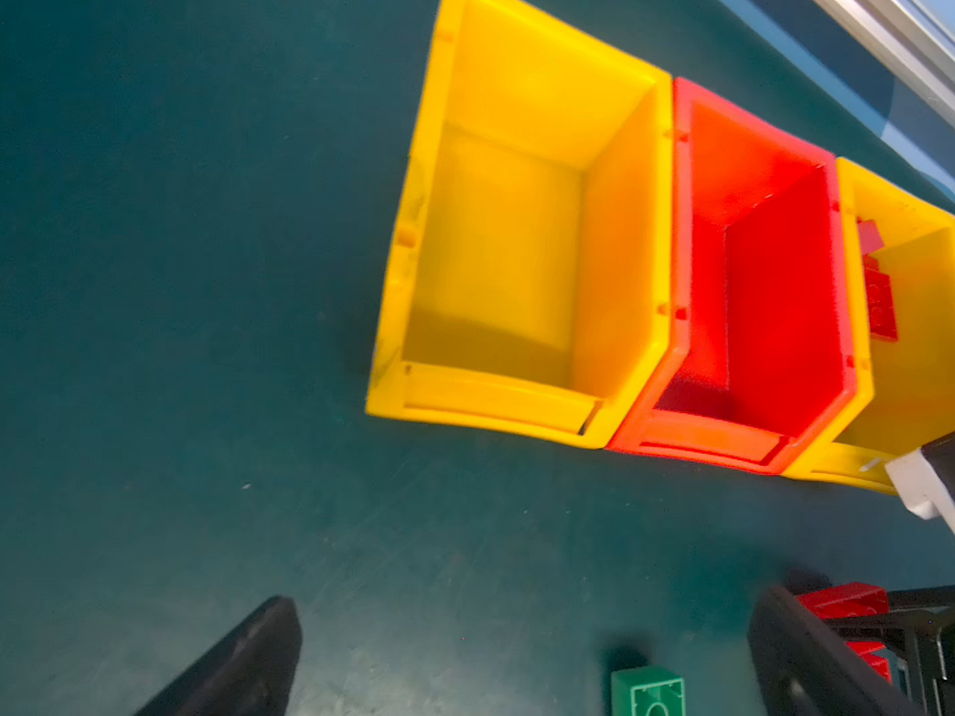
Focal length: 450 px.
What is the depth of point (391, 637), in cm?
20.6
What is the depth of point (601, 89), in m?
0.237
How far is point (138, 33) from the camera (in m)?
0.219
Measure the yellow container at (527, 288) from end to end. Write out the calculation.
Real size ≈ 18.4 cm
Endpoints: (508, 431), (569, 27)
Apparent size = √((569 − 508)² + (431 − 27)²) = 409 px
